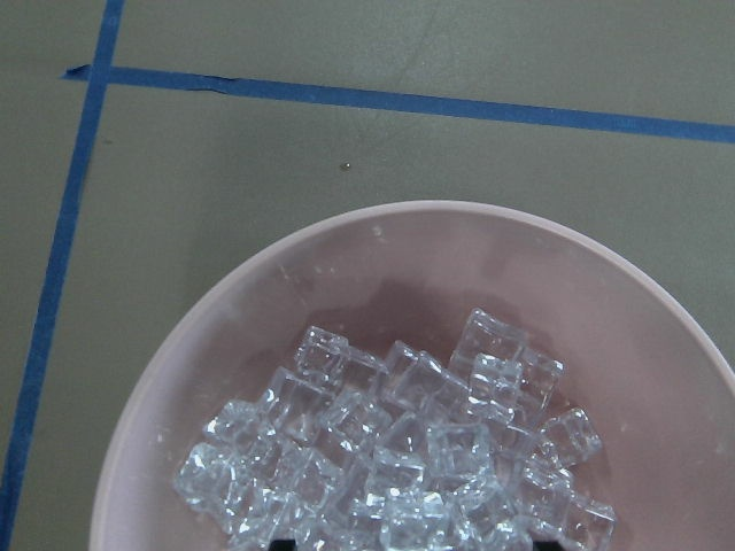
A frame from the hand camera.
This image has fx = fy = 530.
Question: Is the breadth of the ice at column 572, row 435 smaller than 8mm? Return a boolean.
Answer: false

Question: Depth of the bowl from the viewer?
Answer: It's about 210mm away.

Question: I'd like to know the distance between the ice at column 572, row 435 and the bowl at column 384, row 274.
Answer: About 106mm.

